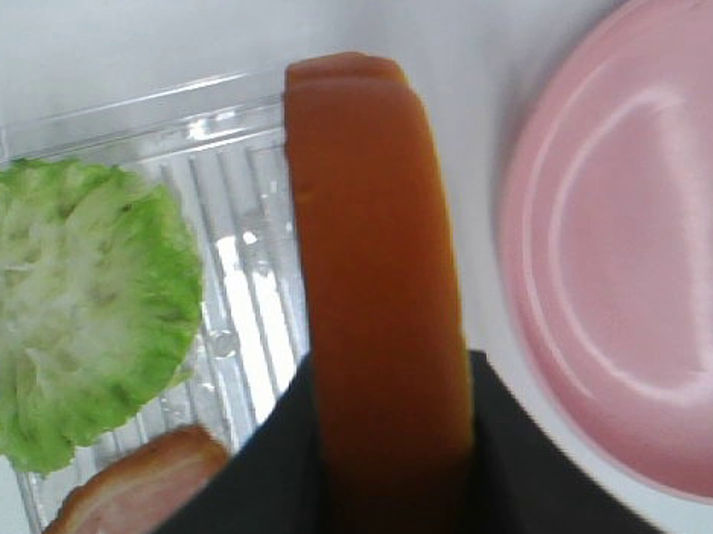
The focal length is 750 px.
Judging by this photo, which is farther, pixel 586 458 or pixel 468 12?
pixel 586 458

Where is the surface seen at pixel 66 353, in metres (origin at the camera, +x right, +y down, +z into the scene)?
(-0.106, 0.031, 0.286)

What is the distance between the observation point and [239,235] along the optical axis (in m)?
0.303

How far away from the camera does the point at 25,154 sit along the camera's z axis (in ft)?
0.967

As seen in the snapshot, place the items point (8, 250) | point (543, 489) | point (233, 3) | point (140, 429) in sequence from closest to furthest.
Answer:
point (543, 489) → point (8, 250) → point (233, 3) → point (140, 429)

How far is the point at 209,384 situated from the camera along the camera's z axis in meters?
0.313

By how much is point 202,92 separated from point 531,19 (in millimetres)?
133

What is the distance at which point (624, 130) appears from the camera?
29.5 cm

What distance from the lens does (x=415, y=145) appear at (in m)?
0.089

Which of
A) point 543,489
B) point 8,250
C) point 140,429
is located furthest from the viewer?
point 140,429

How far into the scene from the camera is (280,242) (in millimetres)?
304

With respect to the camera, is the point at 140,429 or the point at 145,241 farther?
the point at 140,429

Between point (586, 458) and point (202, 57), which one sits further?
point (586, 458)

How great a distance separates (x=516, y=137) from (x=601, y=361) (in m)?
0.099

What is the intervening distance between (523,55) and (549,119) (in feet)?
0.096

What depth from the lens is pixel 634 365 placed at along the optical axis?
312mm

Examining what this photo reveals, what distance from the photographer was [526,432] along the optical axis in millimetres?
92

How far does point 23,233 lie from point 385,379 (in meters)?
0.211

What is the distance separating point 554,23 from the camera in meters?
0.291

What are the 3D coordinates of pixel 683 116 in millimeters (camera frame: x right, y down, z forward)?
(131, -60, 294)

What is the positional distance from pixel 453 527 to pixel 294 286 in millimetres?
223

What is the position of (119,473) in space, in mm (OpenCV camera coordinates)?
(-93, 81, 310)

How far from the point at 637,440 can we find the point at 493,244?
0.324ft
